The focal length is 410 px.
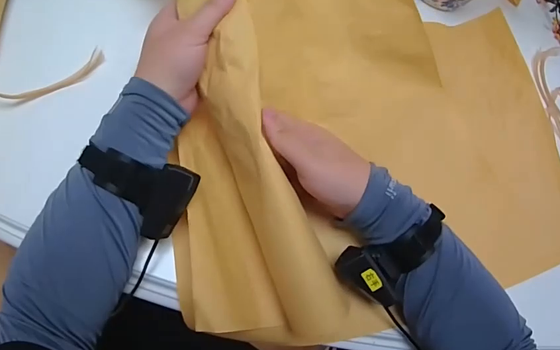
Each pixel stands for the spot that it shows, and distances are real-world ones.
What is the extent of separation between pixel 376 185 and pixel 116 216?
227 mm

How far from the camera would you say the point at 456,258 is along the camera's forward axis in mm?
356

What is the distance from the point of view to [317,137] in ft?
1.17

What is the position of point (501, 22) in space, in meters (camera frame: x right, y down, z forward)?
(0.355, -0.229, 0.544)

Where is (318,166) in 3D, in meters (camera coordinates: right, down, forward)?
(0.033, -0.007, 0.346)

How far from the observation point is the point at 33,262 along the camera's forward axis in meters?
0.29

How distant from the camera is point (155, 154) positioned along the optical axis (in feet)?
1.16

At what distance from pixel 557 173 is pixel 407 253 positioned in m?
0.31

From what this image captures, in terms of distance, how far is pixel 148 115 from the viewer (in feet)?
1.14

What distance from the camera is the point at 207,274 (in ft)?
1.16

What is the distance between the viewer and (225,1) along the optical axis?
1.173ft

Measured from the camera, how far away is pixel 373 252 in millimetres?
374

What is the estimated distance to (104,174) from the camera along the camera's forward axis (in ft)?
1.07

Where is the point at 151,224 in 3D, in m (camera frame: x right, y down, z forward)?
(-0.114, 0.046, 0.350)

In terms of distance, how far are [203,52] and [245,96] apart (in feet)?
0.20

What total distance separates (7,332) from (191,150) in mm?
253
